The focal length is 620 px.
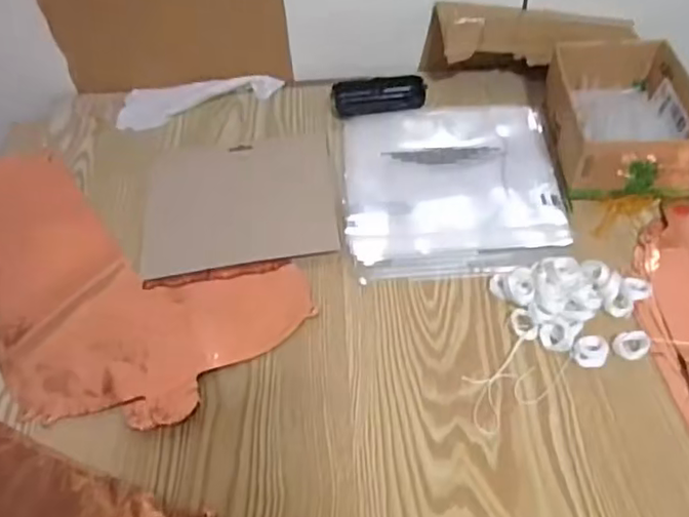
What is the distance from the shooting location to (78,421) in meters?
0.499

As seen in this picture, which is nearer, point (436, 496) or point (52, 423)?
point (436, 496)

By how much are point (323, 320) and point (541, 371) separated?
18.7 cm

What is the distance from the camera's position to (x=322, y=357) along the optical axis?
520 millimetres

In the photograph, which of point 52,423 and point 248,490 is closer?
point 248,490

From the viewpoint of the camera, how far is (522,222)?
1.898ft

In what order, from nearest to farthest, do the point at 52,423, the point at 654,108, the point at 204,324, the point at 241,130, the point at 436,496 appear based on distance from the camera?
the point at 436,496, the point at 52,423, the point at 204,324, the point at 654,108, the point at 241,130

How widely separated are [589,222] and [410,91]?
261 millimetres

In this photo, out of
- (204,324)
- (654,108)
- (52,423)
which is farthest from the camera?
(654,108)

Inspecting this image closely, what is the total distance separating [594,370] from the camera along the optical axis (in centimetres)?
49.6

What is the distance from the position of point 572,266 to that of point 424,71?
37.7cm

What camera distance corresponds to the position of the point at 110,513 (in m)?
0.448

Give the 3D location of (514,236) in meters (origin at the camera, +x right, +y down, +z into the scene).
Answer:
(0.157, -0.020, 0.572)

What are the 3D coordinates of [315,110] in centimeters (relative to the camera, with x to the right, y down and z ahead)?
(-3.6, -18.1, 75.3)

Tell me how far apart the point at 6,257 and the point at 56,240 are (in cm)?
5.0

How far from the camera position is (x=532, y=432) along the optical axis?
18.36 inches

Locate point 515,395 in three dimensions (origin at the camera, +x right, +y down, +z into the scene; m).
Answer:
(0.134, 0.108, 0.486)

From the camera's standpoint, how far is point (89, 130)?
763mm

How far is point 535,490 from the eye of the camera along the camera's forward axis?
43.6 centimetres

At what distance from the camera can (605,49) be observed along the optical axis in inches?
26.98

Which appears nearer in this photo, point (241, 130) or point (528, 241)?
point (528, 241)

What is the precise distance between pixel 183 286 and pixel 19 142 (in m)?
0.330

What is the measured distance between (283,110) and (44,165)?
28.6 centimetres
